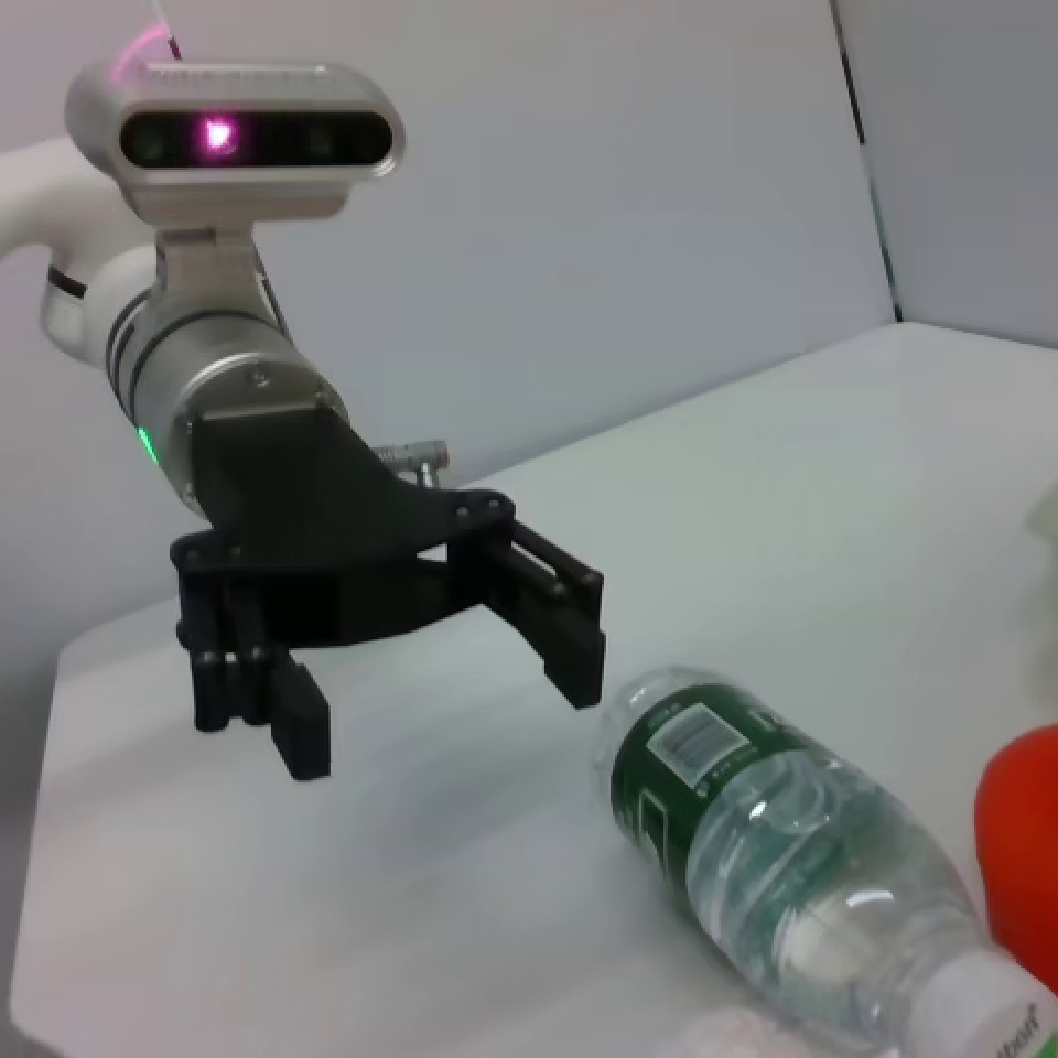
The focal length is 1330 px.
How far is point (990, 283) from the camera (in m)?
0.841
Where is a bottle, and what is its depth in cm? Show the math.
Pixel: (796, 860)
Edge pixels: (734, 966), (909, 815)
Size in the image = √((909 - 734)² + (966 - 815)²) = 231 px
Physical size ≈ 5.9 cm
Depth = focal length × physical size / size in the image = 1330 × 5.9 / 231 = 34.0 cm
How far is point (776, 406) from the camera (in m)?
0.851
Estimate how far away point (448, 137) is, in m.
0.833
